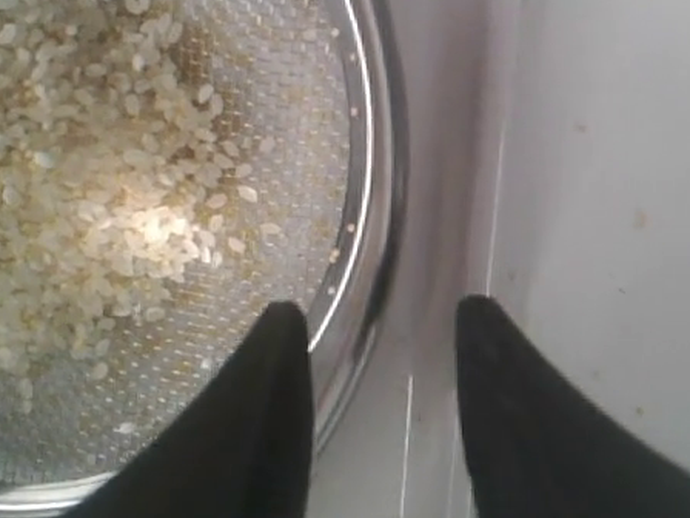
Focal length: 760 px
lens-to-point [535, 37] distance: 174 millimeters.
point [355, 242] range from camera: 172 millimeters.
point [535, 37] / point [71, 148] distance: 108 millimeters.
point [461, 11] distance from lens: 174 millimeters.
